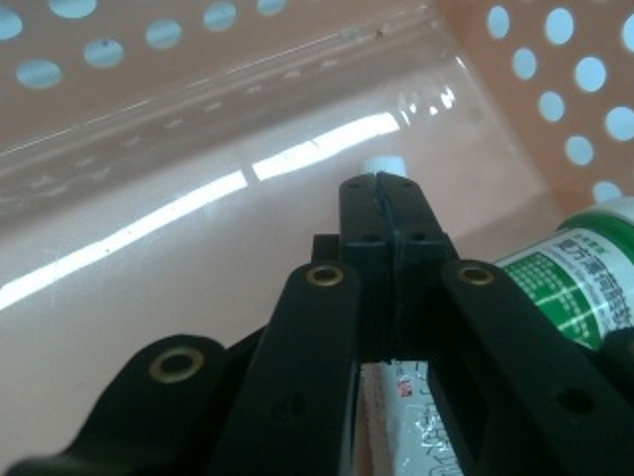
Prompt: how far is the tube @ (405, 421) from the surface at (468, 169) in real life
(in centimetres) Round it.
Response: Between the surface at (468, 169) and the tube @ (405, 421), the distance is 8 centimetres.

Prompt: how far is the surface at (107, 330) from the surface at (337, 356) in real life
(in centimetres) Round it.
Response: Between the surface at (337, 356) and the surface at (107, 330), the distance is 8 centimetres.

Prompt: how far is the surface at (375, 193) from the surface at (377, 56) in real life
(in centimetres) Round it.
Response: Between the surface at (377, 56) and the surface at (375, 193), the distance is 6 centimetres.

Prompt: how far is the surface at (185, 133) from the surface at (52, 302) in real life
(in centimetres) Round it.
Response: Between the surface at (52, 302) and the surface at (185, 133), the distance is 6 centimetres.

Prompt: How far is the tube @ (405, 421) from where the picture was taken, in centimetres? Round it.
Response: The estimated depth of the tube @ (405, 421) from the camera is 10 centimetres.

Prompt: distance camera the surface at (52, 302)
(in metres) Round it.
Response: The surface at (52, 302) lies at roughly 0.12 metres from the camera.

